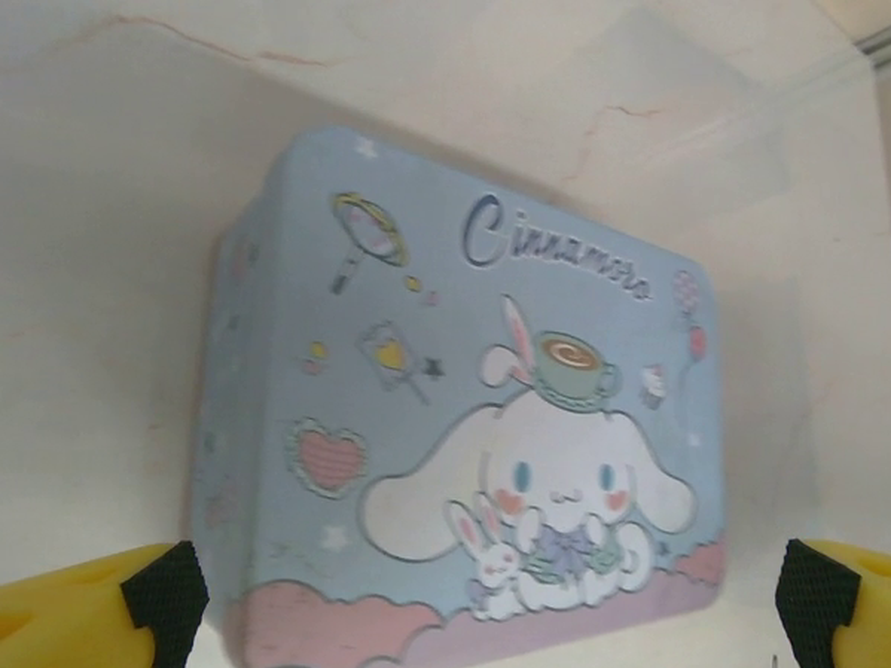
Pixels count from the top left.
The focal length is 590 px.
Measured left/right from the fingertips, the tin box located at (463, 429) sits 0.6 cm to the left.
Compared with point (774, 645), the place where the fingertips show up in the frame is higher.
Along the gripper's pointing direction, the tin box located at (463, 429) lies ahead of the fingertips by 5.8 cm.
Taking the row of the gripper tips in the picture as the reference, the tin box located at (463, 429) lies above it.
